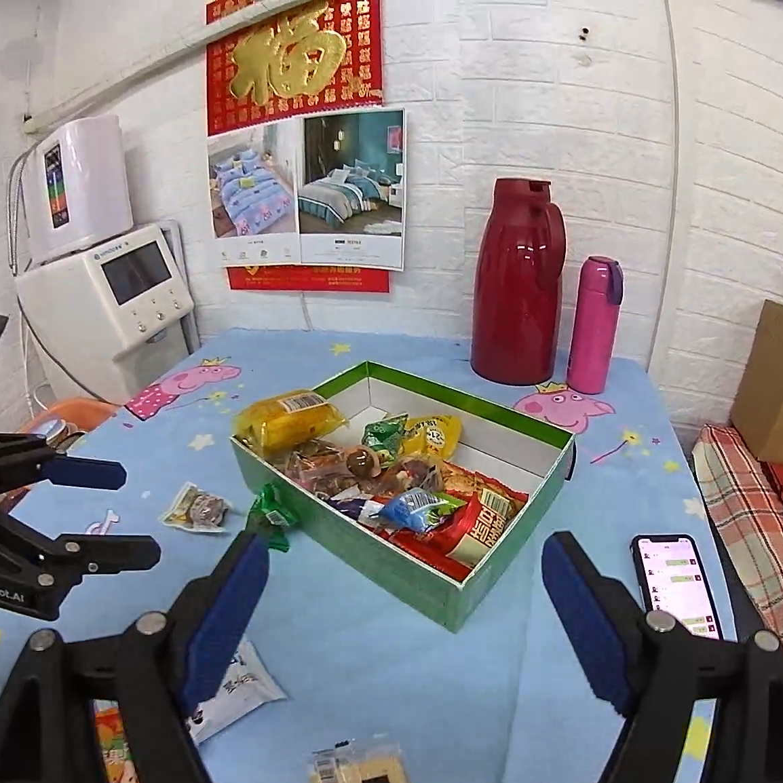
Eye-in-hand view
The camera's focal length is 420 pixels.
1. Along the camera's axes, how far is it from the phone located at (667, 562) to the green-rimmed white box located at (528, 454) in each of left/right, up/down and forward/back? Use cm. Positive means left and up and forward.
11.0, 9.5, 11.8
2. Would a finger opening of 9.3 cm be too small for the yellow bag located at (276, 424)?
no
3. the move from the yellow bag located at (276, 424) to the green-rimmed white box located at (528, 454) in camera left/right, up/down, forward/back? Use cm. Positive means left and up and forward.
-25.5, -3.2, 4.5
